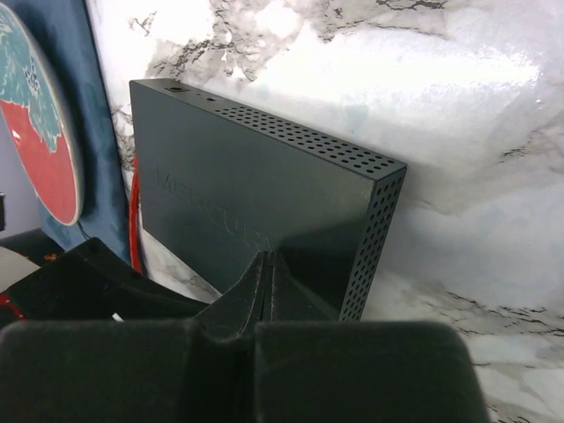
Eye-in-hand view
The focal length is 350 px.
What's the distance to the spot at pixel [473, 315] from the camera position? Use cm.
=> 12.6
Figure out whether the spot at pixel [256, 249] or the spot at pixel [341, 89] is nearer the camera.
=> spot at pixel [341, 89]
Along the viewing direction, how far away is the spot at pixel [337, 150]? Use cm.
=> 12.7
how far away is the spot at pixel [392, 75] from the camera in this shot
Use cm.
=> 12.0
